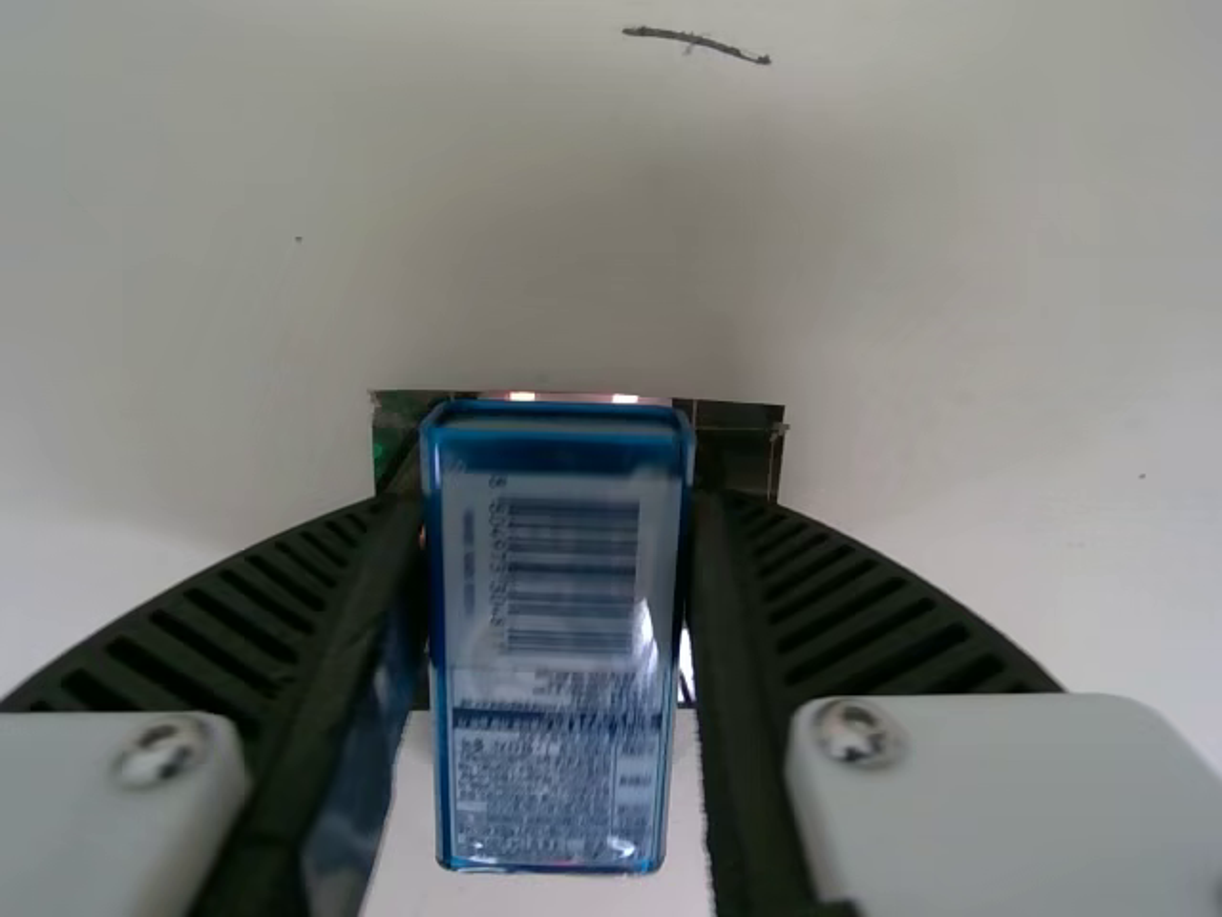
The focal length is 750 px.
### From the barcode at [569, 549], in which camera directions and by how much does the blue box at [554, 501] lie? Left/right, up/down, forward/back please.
0.002 metres to the left, 0.007 metres up, 0.002 metres back

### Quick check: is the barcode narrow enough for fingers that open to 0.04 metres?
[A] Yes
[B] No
[A] Yes

